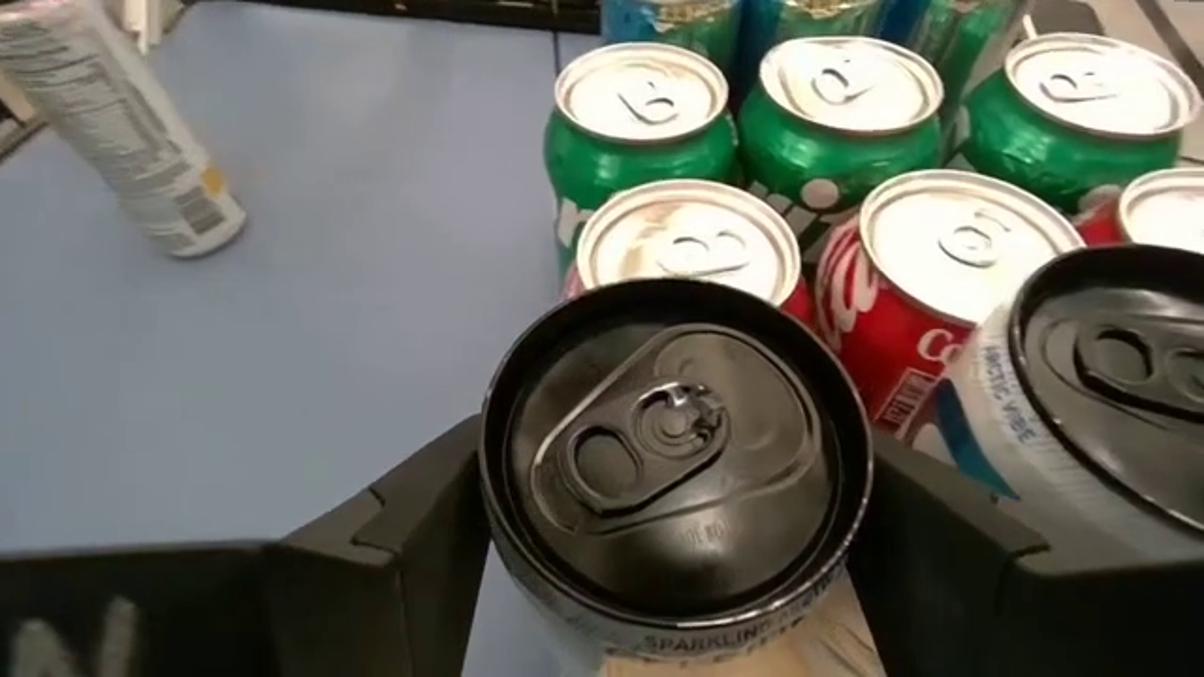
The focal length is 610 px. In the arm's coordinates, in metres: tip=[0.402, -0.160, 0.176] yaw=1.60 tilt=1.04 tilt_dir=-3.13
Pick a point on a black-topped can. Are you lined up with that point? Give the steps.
Black-topped can: pixel (672, 461)
Where the gripper would land, going straight down: (663, 445)
Gap right in the image: about -0.001 m
Gap up in the image: about -0.012 m
Image right, in the arm's axes = (cos(yaw), sin(yaw)) = (cos(1.60), sin(1.60)) = (-0.029, 1.000)
Image up, in the arm's axes = (-sin(yaw), cos(yaw)) = (-1.000, -0.029)
Move = gap right * image right + gap up * image up = -0.001 * (-0.029, 1.000) + (-0.012) * (-1.000, -0.029) = (0.012, -0.001) m
New position = tip + move = (0.402, -0.160) + (0.012, -0.001) = (0.414, -0.161) m
Distance to move = sqrt(0.012^2 + (-0.001)^2) = 0.012 m
Lined up (within 0.02 m)? 0.012 < 0.02, so yes
